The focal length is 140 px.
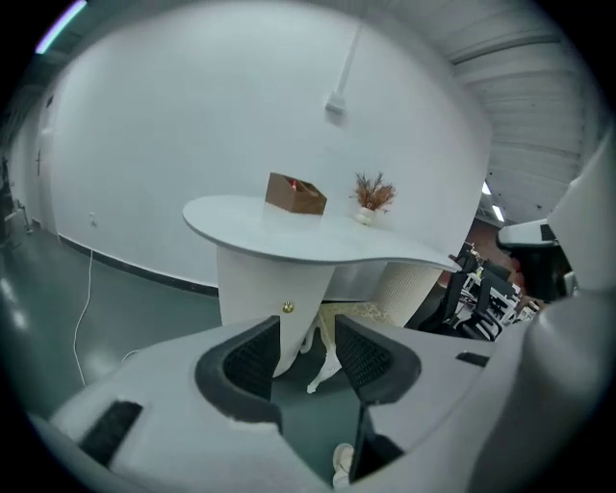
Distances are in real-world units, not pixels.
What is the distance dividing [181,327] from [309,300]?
916mm

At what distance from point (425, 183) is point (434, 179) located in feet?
0.362

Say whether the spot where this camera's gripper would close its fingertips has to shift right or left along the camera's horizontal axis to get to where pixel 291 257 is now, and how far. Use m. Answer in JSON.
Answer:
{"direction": "left", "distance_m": 0.030}

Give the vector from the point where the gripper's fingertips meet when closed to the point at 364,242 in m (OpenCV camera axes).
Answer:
(0.149, -0.063, 0.274)

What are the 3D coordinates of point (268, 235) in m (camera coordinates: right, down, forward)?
(-0.068, -0.018, 0.245)

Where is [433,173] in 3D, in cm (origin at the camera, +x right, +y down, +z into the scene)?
(95.9, -54.8, 82.6)

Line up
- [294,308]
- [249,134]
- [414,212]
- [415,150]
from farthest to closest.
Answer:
[414,212] > [415,150] > [249,134] > [294,308]

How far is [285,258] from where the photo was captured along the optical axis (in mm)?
194

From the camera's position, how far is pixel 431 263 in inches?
16.90

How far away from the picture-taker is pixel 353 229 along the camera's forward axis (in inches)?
20.25

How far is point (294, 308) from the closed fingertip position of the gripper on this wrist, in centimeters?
28.3

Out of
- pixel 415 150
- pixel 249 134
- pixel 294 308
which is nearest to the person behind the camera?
pixel 294 308

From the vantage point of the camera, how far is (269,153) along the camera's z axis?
65.4 cm

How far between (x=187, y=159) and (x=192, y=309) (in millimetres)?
956

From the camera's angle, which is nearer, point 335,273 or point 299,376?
point 299,376

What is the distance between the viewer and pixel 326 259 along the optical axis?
218 millimetres

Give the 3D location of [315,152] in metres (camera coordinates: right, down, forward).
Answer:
(0.042, -0.494, 0.688)

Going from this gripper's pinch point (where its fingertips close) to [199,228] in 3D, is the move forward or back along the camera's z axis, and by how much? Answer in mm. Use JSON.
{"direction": "forward", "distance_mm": 86}

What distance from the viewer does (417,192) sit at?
0.871 m

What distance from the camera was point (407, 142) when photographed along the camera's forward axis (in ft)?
2.332

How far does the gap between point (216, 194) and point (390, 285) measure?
104.8 centimetres

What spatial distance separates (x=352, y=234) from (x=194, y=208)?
16.76 inches

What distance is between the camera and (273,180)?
0.511 meters

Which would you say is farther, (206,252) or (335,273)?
(335,273)

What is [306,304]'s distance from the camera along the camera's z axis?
0.386 meters

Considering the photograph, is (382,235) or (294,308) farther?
(382,235)

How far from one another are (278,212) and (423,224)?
1198 millimetres
